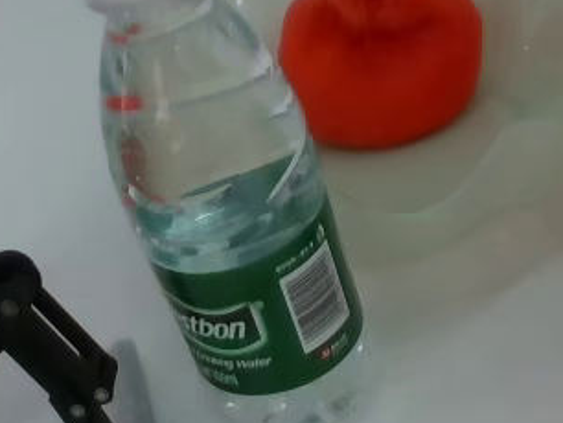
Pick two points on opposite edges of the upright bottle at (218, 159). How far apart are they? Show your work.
True size ≈ 5.4 cm
Edge pixels: (121, 194), (306, 129)
Apparent size = √((306 - 121)² + (194 - 129)²) = 196 px
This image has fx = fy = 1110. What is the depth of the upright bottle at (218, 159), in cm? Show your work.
Distance = focal length × true size / apparent size = 1110 × 5.4 / 196 = 30.6 cm
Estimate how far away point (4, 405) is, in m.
0.42
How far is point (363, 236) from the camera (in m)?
0.42
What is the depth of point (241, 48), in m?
0.29
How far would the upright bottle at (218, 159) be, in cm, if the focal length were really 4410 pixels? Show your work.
Distance = focal length × true size / apparent size = 4410 × 5.4 / 196 = 121.5 cm
